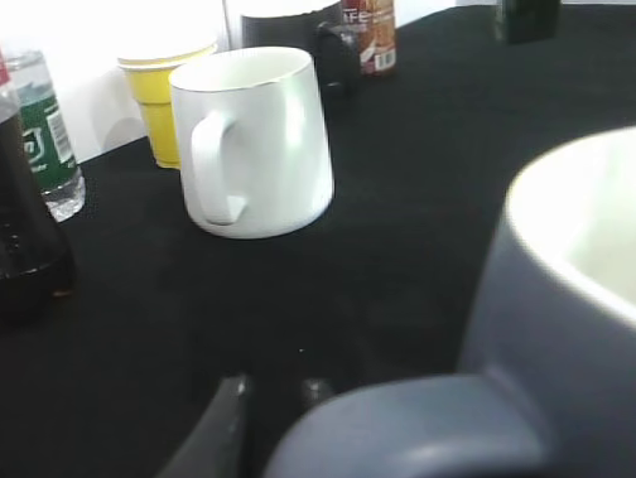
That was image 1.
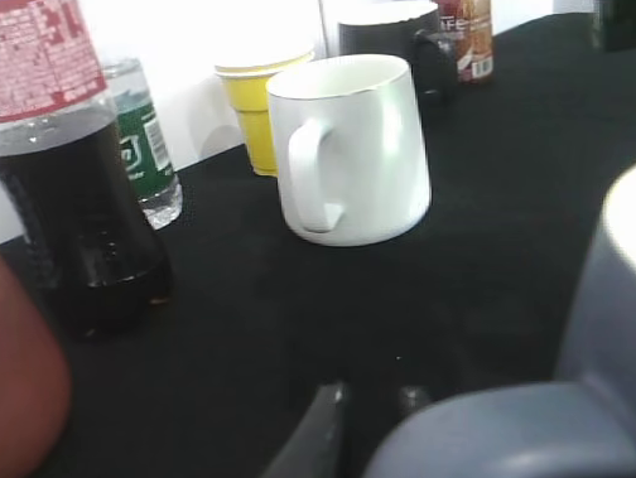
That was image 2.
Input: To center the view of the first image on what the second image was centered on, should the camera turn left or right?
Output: Left.
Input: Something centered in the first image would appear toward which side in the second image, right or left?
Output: Right.
